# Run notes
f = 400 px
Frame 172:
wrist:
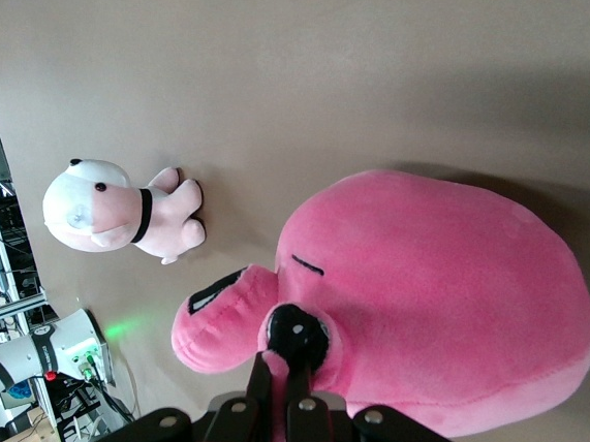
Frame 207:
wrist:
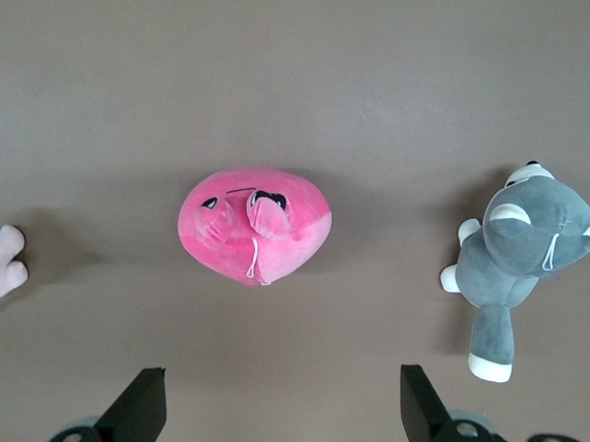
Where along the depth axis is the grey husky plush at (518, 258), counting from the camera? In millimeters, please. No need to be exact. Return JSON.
{"answer_mm": 442}

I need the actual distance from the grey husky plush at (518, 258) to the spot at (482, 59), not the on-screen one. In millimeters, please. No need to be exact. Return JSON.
{"answer_mm": 275}

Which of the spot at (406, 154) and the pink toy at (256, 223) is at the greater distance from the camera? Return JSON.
{"answer": "spot at (406, 154)"}

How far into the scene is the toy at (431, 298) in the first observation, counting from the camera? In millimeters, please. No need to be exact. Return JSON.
{"answer_mm": 172}

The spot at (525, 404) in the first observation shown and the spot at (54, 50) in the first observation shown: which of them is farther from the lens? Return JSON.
{"answer": "spot at (54, 50) in the first observation shown"}

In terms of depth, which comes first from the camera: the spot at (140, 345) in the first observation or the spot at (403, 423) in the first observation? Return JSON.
{"answer": "spot at (403, 423) in the first observation"}

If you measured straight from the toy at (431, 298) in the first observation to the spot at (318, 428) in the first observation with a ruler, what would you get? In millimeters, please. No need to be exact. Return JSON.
{"answer_mm": 89}

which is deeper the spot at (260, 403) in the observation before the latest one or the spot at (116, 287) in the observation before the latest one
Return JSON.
{"answer": "spot at (116, 287) in the observation before the latest one"}

